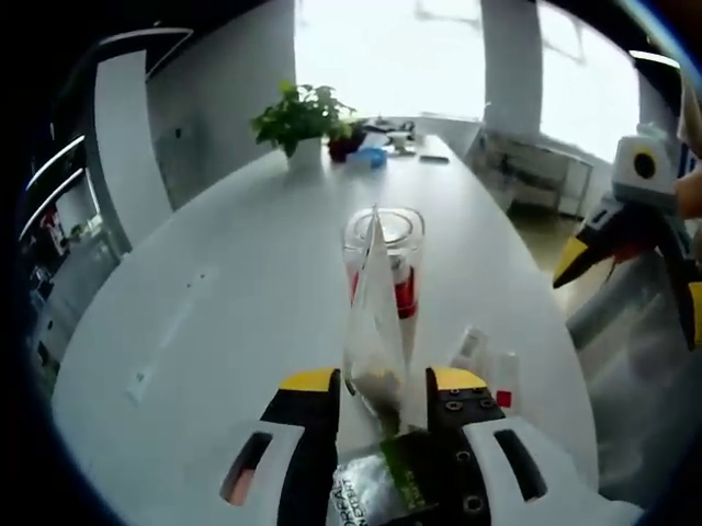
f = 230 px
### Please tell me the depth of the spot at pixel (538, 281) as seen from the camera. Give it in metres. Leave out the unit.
0.299

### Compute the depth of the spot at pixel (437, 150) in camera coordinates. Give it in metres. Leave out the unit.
0.963

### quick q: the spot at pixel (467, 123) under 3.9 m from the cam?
yep

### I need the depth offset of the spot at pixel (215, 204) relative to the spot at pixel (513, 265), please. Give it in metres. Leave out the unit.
0.320

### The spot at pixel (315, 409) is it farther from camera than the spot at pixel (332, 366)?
nope

